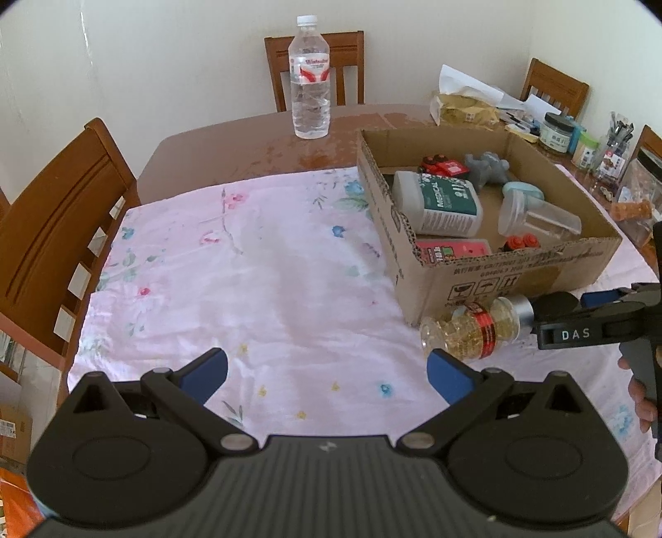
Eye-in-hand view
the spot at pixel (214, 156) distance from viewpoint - 0.48m.
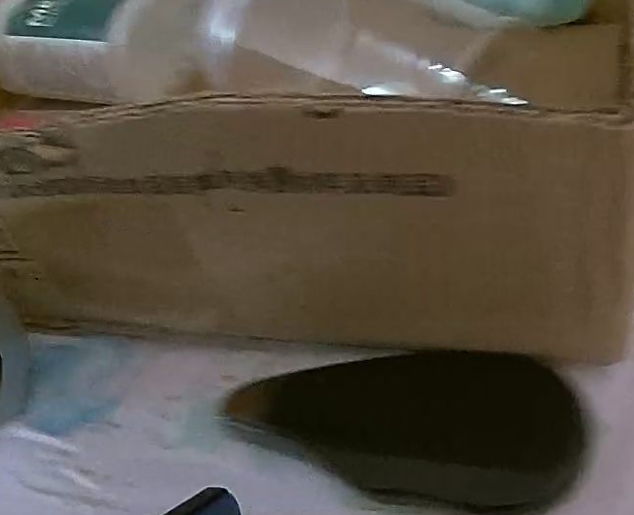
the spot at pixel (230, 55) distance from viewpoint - 0.20m.
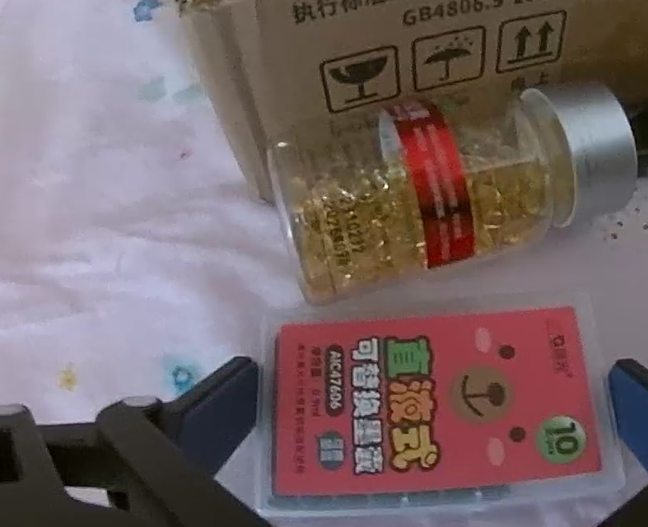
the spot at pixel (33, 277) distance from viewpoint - 0.19m.
